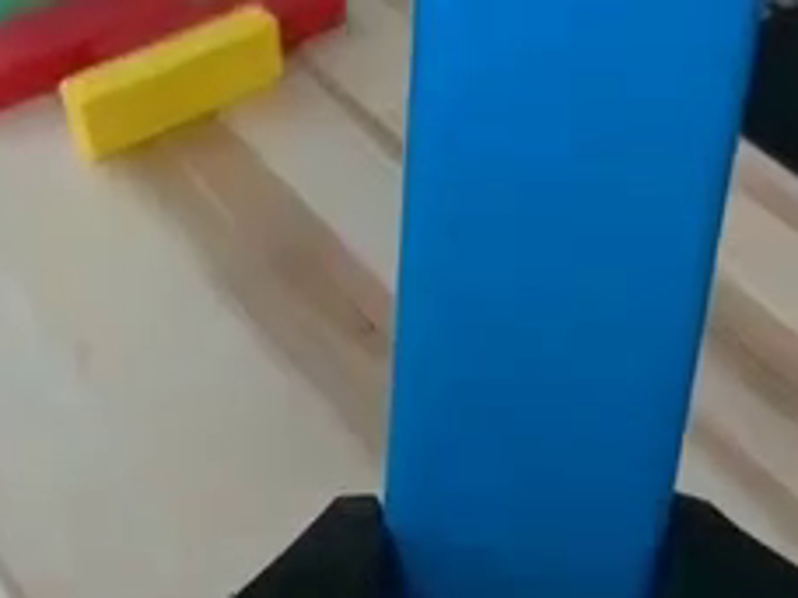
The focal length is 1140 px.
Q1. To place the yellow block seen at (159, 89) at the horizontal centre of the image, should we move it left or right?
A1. Right.

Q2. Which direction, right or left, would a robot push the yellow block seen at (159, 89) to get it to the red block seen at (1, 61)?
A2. Left.

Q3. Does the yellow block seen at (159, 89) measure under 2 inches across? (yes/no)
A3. Yes.

